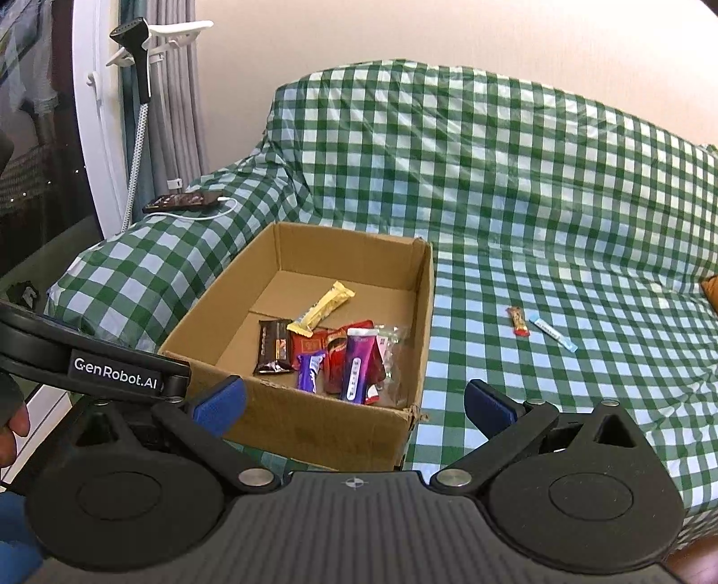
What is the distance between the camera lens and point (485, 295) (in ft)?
2.127

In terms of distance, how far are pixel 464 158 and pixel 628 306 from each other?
54.0 cm

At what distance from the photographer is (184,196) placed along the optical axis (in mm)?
595

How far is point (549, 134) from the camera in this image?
2.131 feet

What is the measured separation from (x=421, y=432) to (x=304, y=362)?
178 millimetres

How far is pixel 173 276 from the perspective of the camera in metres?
0.465

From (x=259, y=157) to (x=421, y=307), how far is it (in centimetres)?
61.2

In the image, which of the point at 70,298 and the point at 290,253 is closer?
the point at 70,298

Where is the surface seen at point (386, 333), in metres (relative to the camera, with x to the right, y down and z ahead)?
(0.044, 0.048, 0.508)

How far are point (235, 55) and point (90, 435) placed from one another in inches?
48.36

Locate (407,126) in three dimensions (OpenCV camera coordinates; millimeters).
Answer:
(121, -423, 733)

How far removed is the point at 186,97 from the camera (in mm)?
905

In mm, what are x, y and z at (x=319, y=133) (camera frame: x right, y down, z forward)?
(-98, -432, 787)

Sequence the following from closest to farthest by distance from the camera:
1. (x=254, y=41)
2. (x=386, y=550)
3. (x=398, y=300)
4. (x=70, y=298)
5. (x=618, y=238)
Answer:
1. (x=386, y=550)
2. (x=70, y=298)
3. (x=398, y=300)
4. (x=618, y=238)
5. (x=254, y=41)

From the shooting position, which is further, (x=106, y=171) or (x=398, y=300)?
(x=106, y=171)

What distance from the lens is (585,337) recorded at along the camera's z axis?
542mm

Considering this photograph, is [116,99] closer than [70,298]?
No

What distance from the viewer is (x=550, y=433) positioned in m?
0.076

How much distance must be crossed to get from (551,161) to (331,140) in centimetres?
55.9

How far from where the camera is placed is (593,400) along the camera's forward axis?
16.56 inches

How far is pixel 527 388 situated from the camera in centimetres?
45.4

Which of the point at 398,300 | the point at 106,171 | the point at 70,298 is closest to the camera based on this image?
the point at 70,298

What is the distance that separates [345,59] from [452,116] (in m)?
0.390
